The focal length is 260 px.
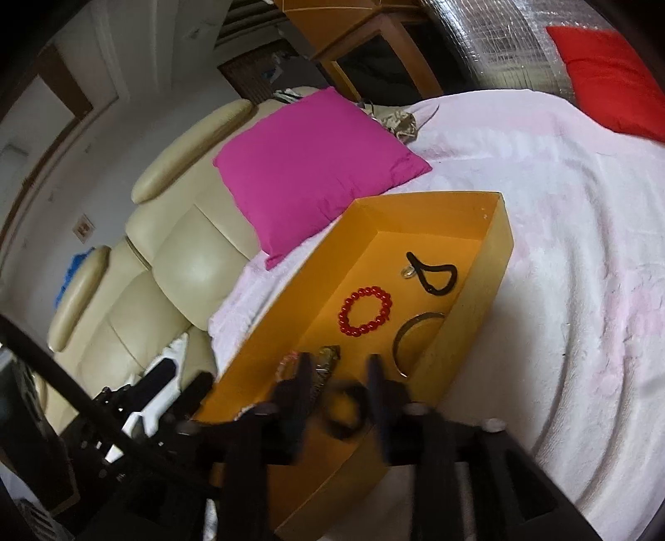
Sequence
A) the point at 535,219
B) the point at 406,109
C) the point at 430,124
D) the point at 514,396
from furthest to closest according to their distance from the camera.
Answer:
the point at 406,109 → the point at 430,124 → the point at 535,219 → the point at 514,396

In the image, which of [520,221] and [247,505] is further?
[520,221]

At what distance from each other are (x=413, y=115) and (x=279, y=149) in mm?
336

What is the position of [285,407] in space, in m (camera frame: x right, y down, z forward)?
(-0.018, 0.040, 0.083)

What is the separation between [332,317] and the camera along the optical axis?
0.302m

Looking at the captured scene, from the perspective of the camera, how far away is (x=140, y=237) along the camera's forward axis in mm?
626

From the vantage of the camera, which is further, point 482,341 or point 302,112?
point 302,112

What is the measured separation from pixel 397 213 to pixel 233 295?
1.384 ft

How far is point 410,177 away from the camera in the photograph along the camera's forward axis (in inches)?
17.60

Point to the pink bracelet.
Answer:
[289, 361]

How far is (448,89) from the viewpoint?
24.10 inches

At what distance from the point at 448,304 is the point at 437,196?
0.106 meters

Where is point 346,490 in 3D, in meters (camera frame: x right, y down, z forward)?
(0.007, 0.128, 0.131)

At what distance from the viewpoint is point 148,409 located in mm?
432

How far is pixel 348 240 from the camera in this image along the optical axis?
1.081ft

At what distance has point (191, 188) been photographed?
0.634 meters

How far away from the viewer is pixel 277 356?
0.307 meters

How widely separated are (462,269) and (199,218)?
616mm
